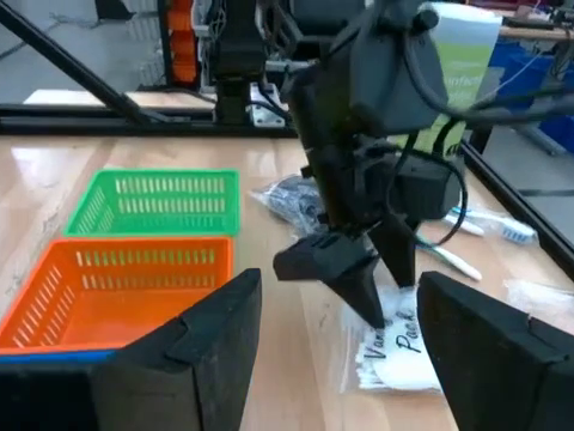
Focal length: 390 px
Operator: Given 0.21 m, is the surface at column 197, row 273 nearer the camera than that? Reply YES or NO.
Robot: NO.
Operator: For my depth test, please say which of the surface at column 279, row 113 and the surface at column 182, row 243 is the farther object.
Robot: The surface at column 279, row 113.
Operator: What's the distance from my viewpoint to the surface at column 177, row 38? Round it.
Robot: Approx. 2.48 m.
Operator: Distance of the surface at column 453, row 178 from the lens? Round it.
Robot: Approx. 0.27 m.
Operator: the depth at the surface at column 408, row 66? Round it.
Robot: Approx. 0.21 m.
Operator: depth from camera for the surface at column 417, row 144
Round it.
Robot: Approx. 0.54 m.
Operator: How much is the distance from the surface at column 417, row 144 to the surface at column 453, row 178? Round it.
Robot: Approx. 0.30 m.
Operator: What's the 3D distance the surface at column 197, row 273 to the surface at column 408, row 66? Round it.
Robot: Approx. 0.24 m.
